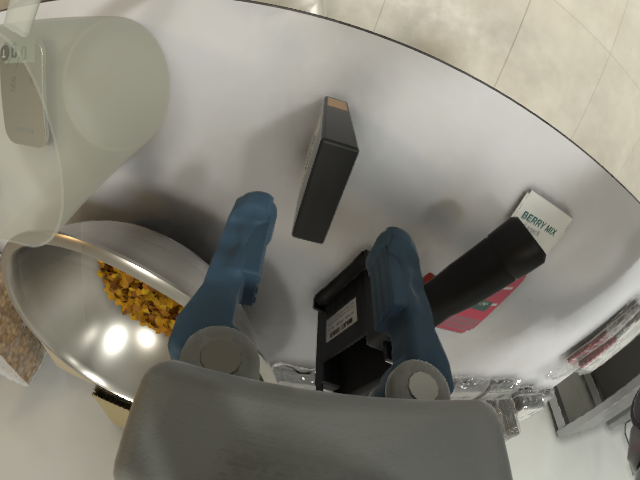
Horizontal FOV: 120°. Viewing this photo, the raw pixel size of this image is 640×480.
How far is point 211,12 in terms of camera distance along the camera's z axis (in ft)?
0.575

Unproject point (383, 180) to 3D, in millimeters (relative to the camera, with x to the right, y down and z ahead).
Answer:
(56, -53, 263)

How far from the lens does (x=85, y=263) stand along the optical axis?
31.8cm

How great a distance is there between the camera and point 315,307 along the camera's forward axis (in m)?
0.339

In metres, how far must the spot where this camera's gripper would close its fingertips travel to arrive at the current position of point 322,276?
0.218

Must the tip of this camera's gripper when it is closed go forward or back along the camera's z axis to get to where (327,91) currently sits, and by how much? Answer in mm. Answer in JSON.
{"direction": "forward", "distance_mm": 93}

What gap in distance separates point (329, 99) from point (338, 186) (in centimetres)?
9.7

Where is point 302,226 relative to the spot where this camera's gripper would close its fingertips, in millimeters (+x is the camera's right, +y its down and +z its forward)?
(-11, -5, 41)

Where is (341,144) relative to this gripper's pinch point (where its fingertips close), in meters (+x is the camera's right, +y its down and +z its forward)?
(0.008, -0.041, 0.012)

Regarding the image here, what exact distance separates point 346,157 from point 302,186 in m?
0.048

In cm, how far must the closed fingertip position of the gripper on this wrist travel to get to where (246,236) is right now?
3.7

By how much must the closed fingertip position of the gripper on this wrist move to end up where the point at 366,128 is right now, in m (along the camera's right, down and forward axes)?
(0.036, -0.088, 0.111)

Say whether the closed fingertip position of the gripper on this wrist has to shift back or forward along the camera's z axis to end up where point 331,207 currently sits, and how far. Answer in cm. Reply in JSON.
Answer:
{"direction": "forward", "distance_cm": 3.3}

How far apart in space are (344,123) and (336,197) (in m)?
0.047

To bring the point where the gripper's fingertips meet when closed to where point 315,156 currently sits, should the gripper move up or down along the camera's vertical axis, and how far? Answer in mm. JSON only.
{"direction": "up", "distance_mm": 37}

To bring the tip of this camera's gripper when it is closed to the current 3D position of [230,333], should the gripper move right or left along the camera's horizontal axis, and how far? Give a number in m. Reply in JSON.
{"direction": "left", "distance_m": 0.023}

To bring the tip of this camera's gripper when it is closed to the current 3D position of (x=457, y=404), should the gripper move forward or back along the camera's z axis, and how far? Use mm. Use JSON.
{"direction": "back", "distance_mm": 72}

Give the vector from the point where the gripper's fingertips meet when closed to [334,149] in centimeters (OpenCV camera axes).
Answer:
(0.5, -3.9, 1.3)

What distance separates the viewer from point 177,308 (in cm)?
36.8

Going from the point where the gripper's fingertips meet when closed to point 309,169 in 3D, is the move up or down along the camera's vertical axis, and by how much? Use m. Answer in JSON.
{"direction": "up", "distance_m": 0.035}
